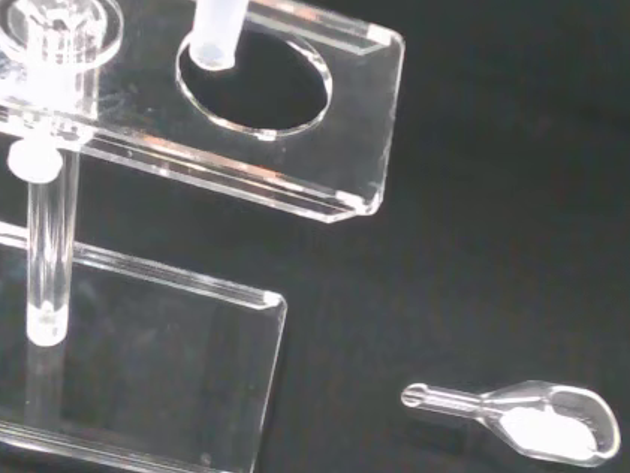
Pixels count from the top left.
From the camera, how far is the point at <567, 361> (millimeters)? Approximately 469 mm.
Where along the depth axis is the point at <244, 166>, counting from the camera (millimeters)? Roughly 254 mm.
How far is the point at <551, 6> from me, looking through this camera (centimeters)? About 64.3 cm.
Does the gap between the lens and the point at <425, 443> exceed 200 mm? yes
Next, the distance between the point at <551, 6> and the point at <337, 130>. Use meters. About 0.434 m, straight-line.
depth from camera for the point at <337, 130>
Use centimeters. Roughly 26.3 cm.
